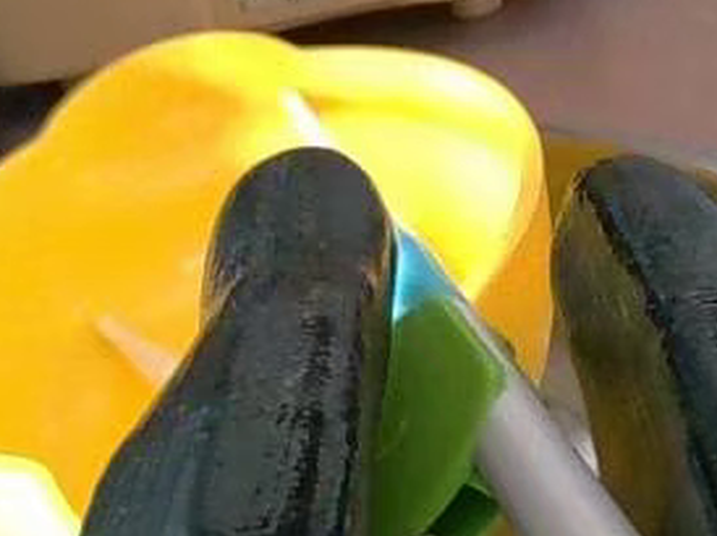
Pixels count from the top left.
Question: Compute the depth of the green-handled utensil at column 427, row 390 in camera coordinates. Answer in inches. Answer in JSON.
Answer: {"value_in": 3.5}

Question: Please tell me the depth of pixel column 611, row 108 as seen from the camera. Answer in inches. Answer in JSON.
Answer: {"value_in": 11.4}

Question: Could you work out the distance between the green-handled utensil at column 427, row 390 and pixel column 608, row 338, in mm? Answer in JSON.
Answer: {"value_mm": 16}

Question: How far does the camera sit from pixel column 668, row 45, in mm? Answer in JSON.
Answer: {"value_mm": 313}

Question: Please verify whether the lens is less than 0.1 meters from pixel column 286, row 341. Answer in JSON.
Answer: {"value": true}

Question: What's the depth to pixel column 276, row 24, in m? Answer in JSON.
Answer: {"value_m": 0.345}

